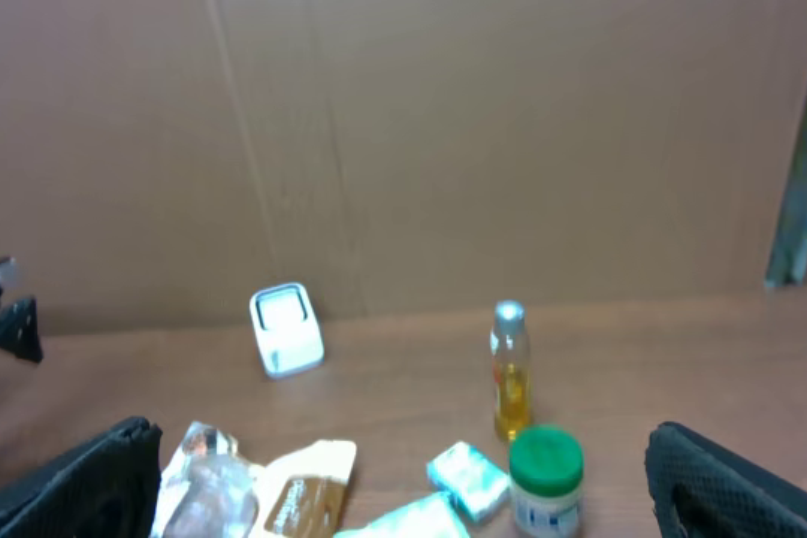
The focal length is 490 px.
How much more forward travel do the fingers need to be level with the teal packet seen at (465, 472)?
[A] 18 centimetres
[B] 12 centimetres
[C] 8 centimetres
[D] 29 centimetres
D
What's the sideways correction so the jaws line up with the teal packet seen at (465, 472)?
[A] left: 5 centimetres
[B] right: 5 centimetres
B
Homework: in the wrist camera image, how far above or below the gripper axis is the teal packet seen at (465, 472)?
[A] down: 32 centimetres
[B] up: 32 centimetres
A
